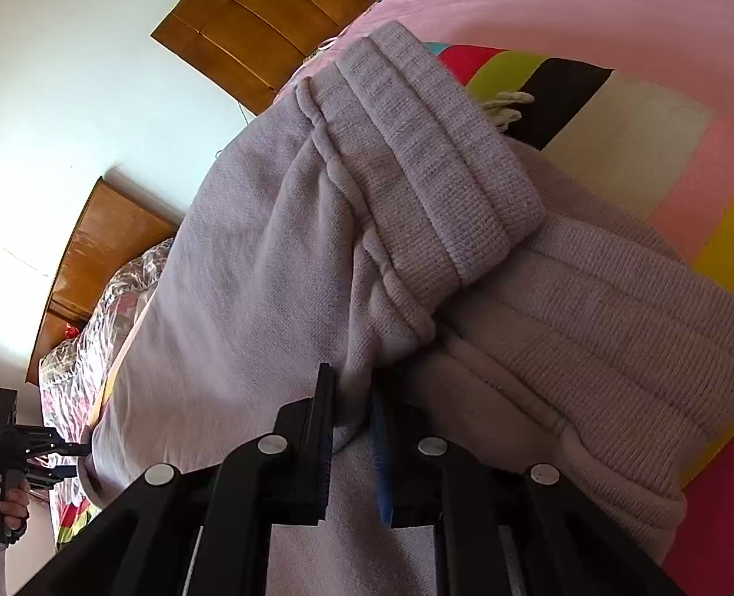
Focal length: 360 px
[request] How much farther away does the spot at (204,434) sit than the spot at (397,54)? Round it. Tell me briefly.
[reply] Depth difference is 5 cm.
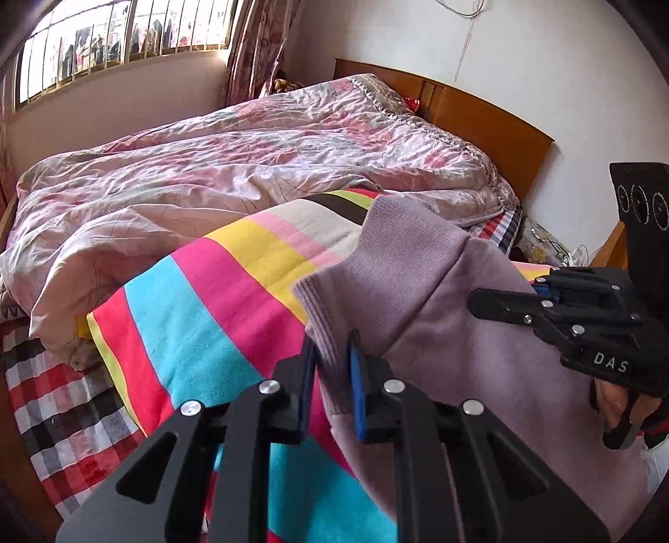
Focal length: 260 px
[request] How much farther away does the spot at (143,144) sit than the spot at (420,419)? Round it. Tell me briefly.
[reply] Depth difference is 62 cm.
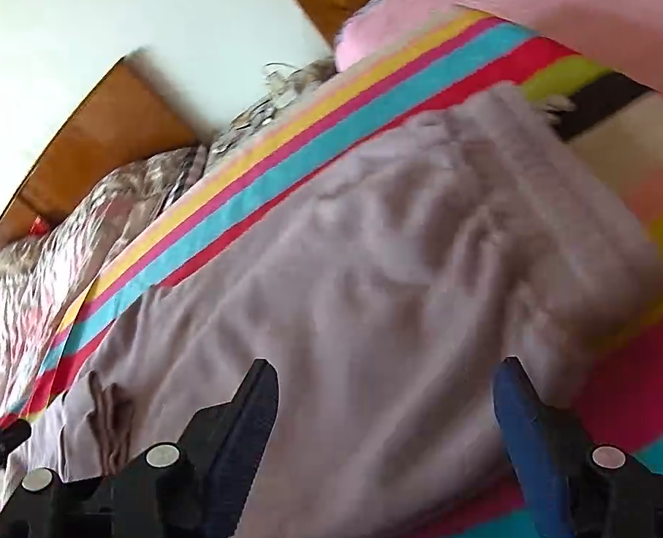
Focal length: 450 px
[request] How much farther away does the spot at (9,202) sit than the spot at (229,450)? Round it. Tell me briefly.
[reply] Depth difference is 162 cm.
